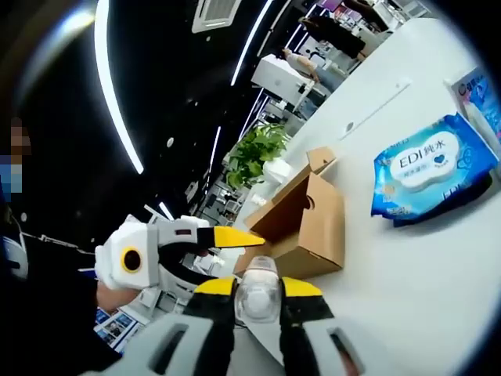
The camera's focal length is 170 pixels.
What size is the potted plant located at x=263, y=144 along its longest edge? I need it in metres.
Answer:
0.388 m
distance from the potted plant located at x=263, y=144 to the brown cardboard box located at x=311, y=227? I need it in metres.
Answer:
0.558 m
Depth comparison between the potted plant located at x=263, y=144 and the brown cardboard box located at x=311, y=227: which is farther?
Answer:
the potted plant
